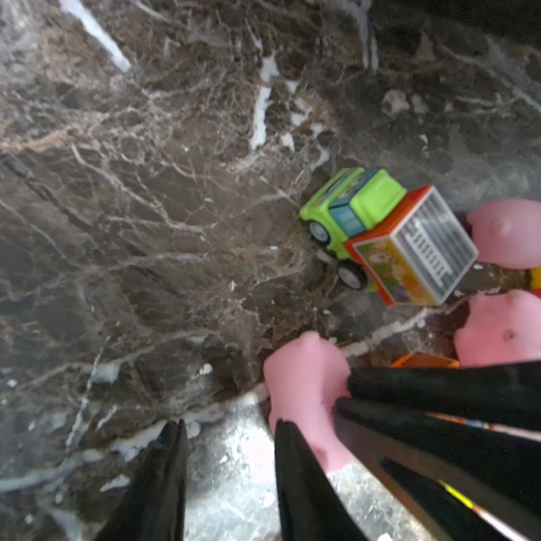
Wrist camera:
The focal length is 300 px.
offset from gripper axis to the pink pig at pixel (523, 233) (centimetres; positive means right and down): [+12.9, -3.8]
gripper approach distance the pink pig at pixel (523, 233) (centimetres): 6.3
